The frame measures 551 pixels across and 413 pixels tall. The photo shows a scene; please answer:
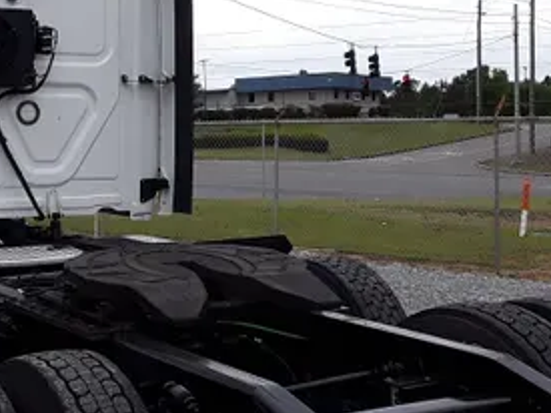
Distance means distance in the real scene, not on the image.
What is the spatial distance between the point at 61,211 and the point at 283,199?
14980mm

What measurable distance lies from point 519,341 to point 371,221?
13.9m

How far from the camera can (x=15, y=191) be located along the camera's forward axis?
18.3ft

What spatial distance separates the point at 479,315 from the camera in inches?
154

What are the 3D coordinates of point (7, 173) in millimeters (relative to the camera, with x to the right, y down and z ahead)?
(-1327, -162, 5560)

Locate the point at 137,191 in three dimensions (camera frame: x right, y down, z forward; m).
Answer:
(-0.72, -0.08, 5.95)

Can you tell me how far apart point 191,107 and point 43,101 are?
2.55ft

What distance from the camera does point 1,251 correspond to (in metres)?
5.37

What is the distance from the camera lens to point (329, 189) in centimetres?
2410

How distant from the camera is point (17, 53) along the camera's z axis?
5.38 meters

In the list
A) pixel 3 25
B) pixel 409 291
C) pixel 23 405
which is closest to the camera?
pixel 23 405

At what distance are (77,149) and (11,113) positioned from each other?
40 centimetres

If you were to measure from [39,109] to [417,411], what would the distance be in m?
3.15

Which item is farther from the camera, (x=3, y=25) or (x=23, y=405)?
(x=3, y=25)

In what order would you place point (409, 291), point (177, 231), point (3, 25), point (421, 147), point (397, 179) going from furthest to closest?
point (421, 147) > point (397, 179) > point (177, 231) > point (409, 291) > point (3, 25)

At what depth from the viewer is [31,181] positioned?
5628 mm

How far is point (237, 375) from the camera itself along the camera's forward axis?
3.10 meters

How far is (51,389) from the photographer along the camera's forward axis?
2.95 m

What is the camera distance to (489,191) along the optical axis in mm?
24669

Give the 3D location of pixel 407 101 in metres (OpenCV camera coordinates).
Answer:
(8.98, -7.23, 79.52)

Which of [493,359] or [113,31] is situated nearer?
[493,359]

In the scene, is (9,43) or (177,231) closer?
(9,43)

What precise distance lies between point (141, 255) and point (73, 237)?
84.5 inches
